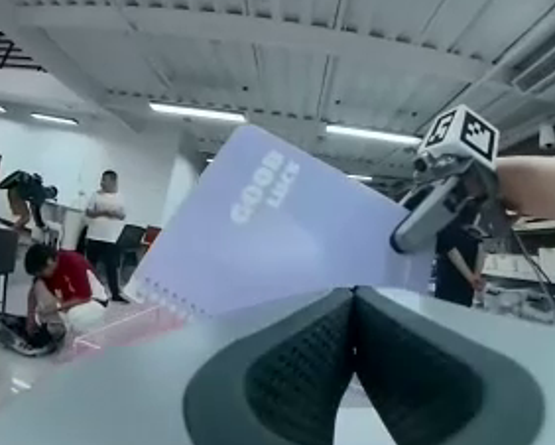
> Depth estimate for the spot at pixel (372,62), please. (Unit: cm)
About 206.5 cm from the camera.
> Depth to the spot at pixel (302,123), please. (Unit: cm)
Close to 402.4 cm.
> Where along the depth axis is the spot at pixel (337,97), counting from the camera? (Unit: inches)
Somewhere near 127.3 in.
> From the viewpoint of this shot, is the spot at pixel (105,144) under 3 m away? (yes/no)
no
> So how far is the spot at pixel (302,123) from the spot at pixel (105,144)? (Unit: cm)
Estimated: 344.9 cm.
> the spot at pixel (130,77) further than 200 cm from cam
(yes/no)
yes
